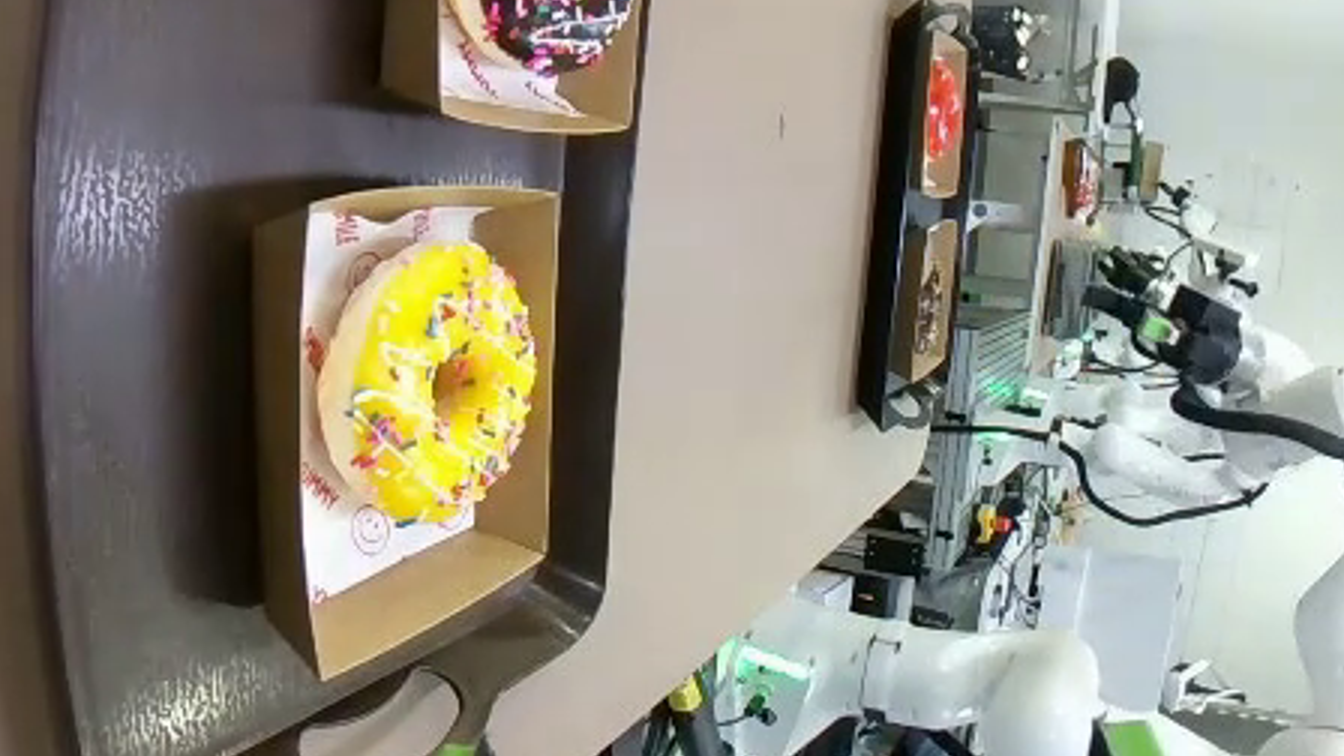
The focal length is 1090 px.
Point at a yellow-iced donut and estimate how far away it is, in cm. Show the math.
Pixel: (430, 367)
Edge pixels: (427, 247), (427, 520)
Size in pixels = 520 - 247 = 273 px
Physical size: about 8.8 cm
Depth = focal length * physical size / size in pixels = 1090 * 8.8 / 273 = 35.1 cm
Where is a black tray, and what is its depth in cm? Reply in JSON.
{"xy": [208, 103], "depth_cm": 27.0}
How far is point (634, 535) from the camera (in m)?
0.577
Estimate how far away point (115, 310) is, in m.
0.253
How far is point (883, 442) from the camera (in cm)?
105.6
